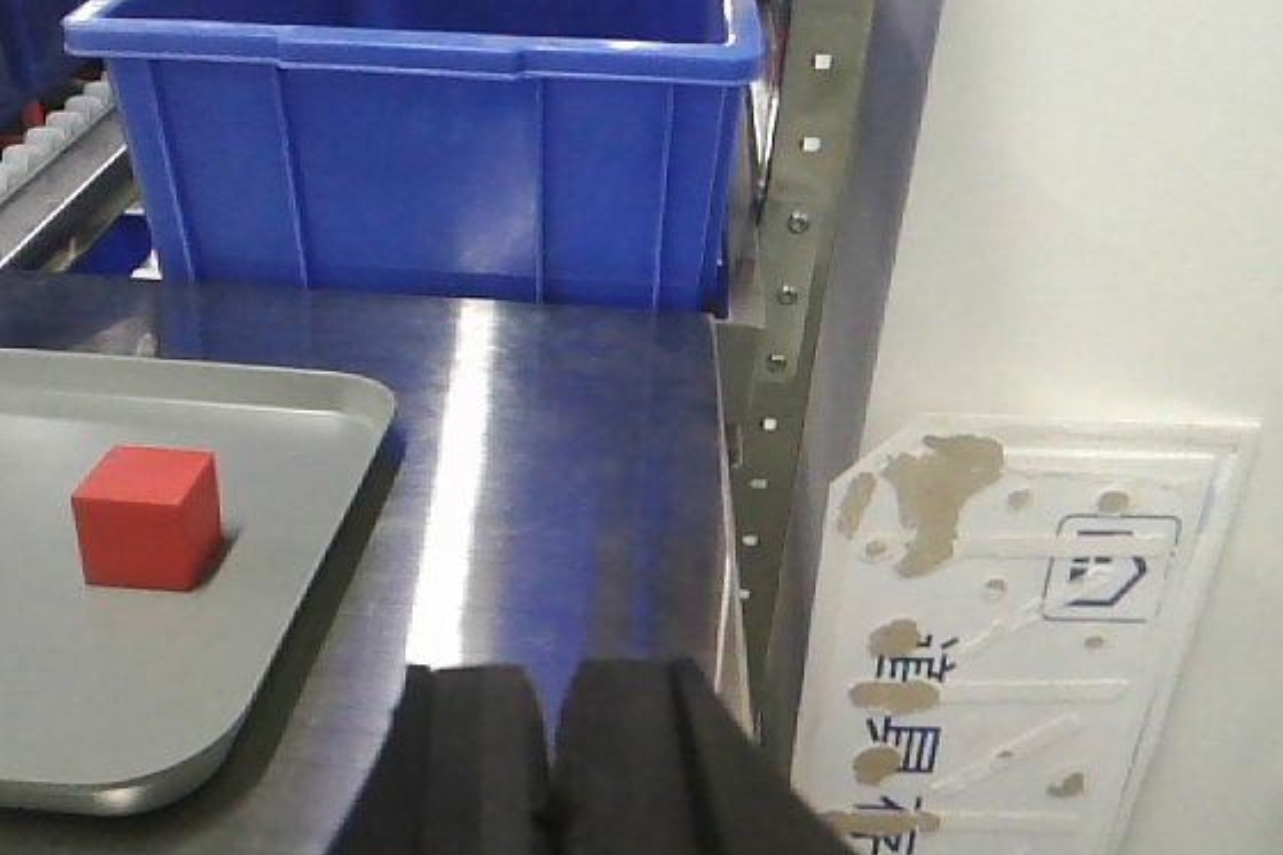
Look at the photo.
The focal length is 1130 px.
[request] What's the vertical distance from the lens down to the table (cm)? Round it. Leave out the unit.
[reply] 25
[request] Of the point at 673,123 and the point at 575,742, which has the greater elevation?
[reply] point at 575,742
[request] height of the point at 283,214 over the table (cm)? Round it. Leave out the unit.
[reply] 4
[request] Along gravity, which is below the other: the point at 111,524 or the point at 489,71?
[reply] point at 111,524
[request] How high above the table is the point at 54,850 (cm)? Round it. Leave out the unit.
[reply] 0
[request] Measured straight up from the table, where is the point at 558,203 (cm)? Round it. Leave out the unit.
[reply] 5
